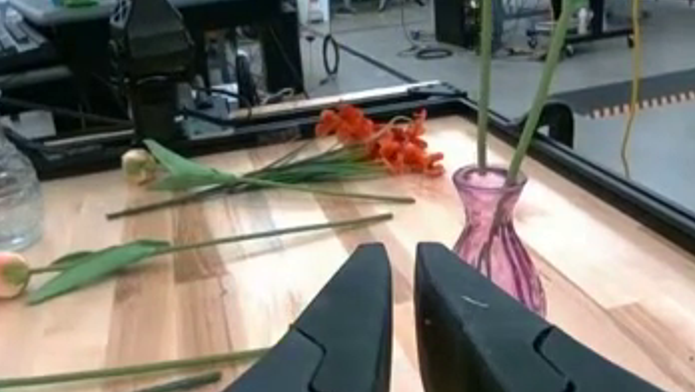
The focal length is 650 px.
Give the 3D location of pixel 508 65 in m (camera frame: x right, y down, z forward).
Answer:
(1.200, -0.981, 4.785)

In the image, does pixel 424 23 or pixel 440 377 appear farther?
pixel 424 23

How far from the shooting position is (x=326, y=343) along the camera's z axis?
0.072 m

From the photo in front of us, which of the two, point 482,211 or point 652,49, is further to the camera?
point 652,49

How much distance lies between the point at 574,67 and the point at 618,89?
61.8 cm

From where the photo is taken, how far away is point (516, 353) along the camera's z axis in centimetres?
7.4

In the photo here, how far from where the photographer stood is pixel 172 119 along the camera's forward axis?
0.723m

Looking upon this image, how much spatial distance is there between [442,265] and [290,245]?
1.420 feet

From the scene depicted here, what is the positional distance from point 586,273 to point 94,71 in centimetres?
82.0

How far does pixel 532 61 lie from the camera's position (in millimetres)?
4877

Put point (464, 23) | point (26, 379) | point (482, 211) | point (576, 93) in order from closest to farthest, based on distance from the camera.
point (482, 211) < point (26, 379) < point (576, 93) < point (464, 23)

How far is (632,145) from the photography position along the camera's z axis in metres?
3.135

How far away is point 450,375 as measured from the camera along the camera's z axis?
0.087 m

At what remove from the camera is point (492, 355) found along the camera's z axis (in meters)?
0.073

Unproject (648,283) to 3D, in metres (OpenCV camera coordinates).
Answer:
(0.199, 0.057, 0.431)

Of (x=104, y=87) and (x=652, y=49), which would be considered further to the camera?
(x=652, y=49)

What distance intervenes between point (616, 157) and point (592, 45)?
249.4cm

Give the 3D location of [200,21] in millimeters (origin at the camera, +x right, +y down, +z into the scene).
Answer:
(-250, -298, 1081)

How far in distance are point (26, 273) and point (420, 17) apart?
5.906 metres

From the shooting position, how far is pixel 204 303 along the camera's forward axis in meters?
0.454

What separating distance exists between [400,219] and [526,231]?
104 mm

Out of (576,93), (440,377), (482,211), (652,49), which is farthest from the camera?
(652,49)

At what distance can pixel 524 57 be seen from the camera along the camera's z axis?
16.528ft
